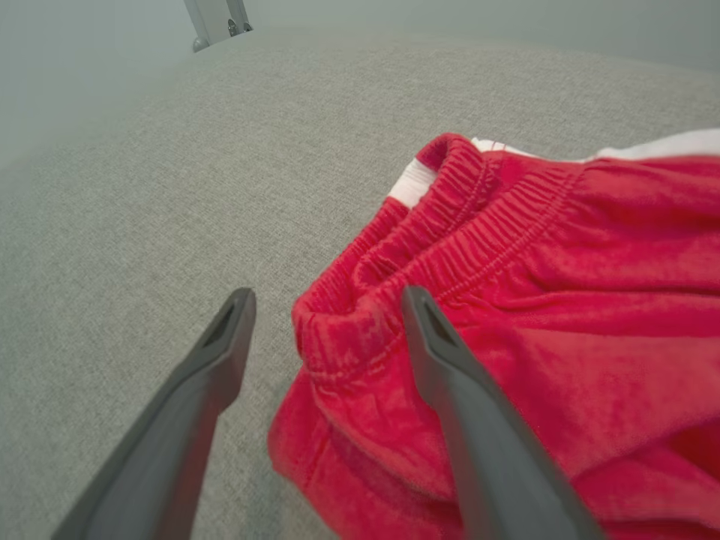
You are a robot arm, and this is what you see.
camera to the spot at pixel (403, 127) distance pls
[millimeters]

225 millimeters from the camera.

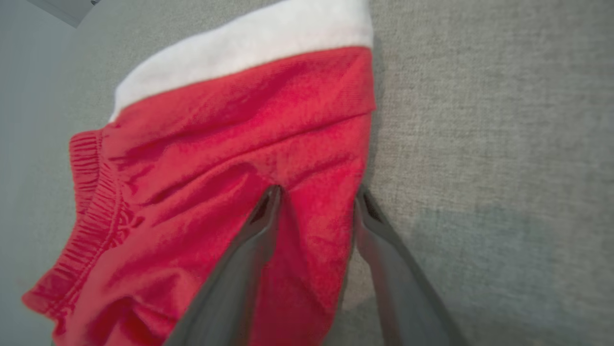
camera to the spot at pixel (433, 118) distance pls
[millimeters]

92 millimeters from the camera.

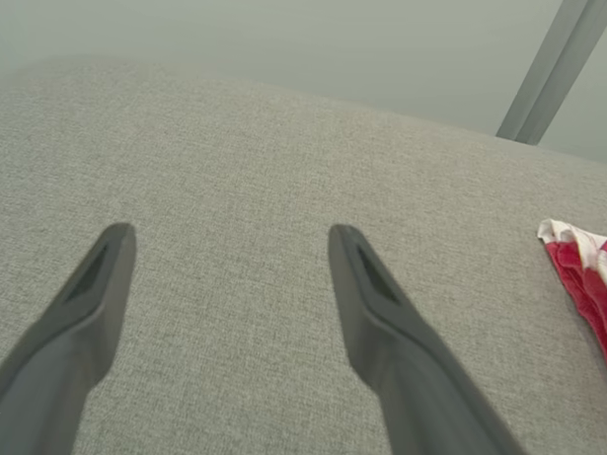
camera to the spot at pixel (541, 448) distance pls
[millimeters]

205 millimeters from the camera.

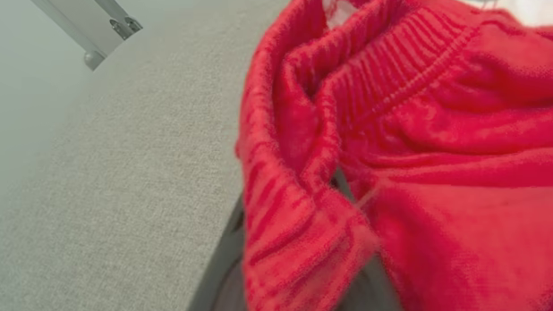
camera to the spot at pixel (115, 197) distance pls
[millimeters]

316 millimeters from the camera.

